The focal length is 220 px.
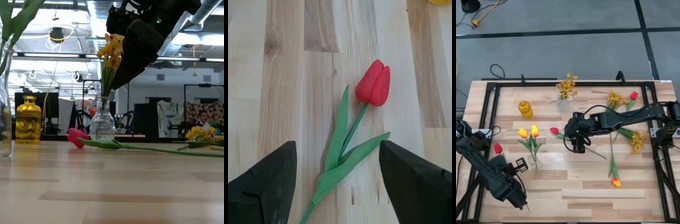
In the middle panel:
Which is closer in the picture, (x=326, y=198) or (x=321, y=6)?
(x=326, y=198)

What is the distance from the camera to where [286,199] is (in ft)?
0.261

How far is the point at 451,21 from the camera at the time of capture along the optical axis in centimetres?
30.8

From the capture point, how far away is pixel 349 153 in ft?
0.738

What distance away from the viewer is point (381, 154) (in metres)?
0.103

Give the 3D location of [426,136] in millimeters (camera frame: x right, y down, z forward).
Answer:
(94, 27, 255)

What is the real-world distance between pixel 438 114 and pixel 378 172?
101 millimetres

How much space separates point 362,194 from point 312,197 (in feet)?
0.165

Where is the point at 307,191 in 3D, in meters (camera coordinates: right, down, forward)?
(-0.032, 0.077, 0.211)

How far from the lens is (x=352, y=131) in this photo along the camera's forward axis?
233 millimetres

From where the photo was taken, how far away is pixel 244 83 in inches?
8.83

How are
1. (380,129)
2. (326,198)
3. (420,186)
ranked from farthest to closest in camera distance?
(380,129) > (326,198) > (420,186)

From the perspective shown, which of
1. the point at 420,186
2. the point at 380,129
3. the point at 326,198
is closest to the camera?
the point at 420,186

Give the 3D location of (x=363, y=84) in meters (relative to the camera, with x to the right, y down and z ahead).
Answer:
(0.023, -0.028, 0.225)

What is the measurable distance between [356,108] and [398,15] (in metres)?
0.140

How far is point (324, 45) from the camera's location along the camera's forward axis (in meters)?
0.257

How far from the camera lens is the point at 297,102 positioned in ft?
0.762

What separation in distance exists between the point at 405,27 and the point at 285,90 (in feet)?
0.565

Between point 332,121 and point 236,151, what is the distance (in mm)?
100

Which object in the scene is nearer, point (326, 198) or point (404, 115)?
point (326, 198)

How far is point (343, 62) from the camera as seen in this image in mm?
256

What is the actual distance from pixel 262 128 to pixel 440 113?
20.0cm

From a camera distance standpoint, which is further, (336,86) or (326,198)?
(336,86)
